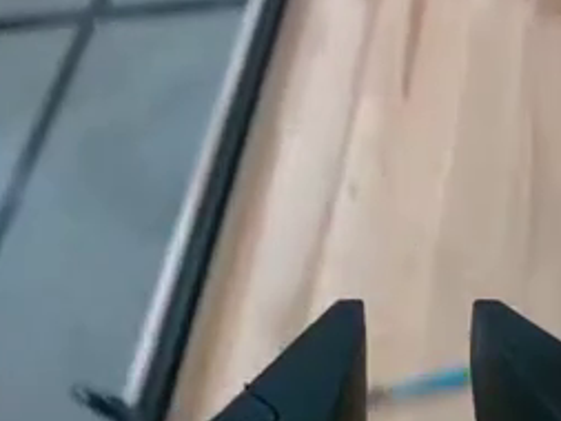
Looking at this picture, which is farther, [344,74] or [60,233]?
[60,233]

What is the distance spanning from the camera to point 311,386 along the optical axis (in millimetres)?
75

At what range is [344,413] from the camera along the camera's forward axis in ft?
0.254

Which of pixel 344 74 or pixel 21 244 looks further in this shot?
pixel 21 244

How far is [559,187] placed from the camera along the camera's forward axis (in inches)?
19.47

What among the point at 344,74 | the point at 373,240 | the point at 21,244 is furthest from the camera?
the point at 21,244

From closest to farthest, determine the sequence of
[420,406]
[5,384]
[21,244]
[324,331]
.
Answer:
[324,331] → [420,406] → [5,384] → [21,244]

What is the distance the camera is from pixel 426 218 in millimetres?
529

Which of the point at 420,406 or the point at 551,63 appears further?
the point at 551,63

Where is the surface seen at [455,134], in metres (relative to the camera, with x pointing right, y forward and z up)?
(0.138, 0.552, 0.060)

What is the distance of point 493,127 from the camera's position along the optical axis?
54.1 cm

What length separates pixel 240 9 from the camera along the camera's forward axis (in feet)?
6.902

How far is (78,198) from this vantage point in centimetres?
201.9

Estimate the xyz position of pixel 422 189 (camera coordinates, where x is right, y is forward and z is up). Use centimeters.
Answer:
(11.0, 54.3, 1.6)

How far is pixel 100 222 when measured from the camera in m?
1.936

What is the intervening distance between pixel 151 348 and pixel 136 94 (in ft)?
5.387

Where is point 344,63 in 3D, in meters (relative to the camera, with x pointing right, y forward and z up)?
(0.059, 0.637, 0.131)

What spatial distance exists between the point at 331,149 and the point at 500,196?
15.1 centimetres

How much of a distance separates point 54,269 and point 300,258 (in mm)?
1496

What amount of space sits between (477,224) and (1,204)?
73.94 inches

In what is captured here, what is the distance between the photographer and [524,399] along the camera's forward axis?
0.255 ft

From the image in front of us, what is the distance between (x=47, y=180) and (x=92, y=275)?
1.289 ft

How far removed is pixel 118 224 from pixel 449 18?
1.421m
